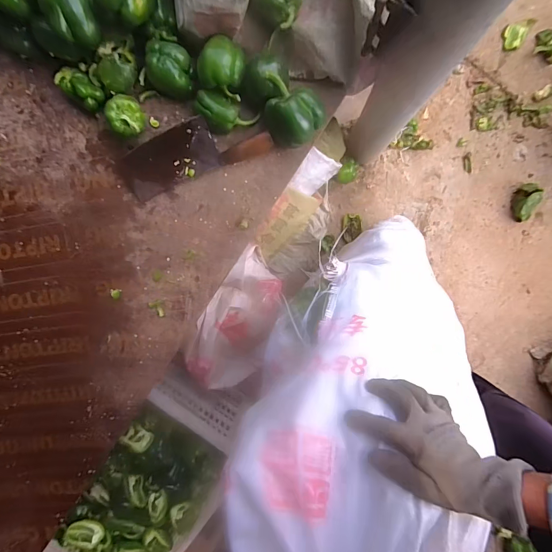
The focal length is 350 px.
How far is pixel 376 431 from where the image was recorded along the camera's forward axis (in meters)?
0.39

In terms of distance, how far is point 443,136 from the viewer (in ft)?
3.04

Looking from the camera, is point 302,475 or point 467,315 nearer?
point 302,475

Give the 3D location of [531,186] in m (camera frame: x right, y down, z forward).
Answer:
(0.633, -0.220, 0.882)

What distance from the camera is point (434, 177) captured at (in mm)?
940

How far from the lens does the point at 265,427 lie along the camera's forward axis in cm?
42.8

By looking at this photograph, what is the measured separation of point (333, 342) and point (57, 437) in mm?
630

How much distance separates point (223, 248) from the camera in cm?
63.6

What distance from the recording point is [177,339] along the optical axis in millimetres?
670

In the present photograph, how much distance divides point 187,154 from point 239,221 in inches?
5.58

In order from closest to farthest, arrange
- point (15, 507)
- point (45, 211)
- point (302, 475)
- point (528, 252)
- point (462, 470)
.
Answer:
1. point (462, 470)
2. point (302, 475)
3. point (45, 211)
4. point (15, 507)
5. point (528, 252)

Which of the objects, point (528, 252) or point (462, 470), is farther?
point (528, 252)

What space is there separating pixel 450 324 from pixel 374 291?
0.19 m

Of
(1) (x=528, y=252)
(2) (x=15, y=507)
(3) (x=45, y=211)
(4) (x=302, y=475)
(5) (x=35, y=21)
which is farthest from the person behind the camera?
(1) (x=528, y=252)

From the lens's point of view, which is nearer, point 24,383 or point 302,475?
point 302,475

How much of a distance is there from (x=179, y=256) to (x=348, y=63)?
16.73 inches

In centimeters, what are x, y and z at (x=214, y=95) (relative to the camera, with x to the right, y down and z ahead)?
(-10.1, -29.6, 58.1)

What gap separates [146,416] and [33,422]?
0.23 meters

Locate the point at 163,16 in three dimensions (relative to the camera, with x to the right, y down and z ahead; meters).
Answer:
(-0.173, -0.400, 0.547)

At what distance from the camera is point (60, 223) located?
66.2 cm

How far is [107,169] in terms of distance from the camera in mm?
645

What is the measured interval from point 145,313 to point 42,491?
48.2 cm

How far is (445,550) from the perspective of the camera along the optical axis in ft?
1.14
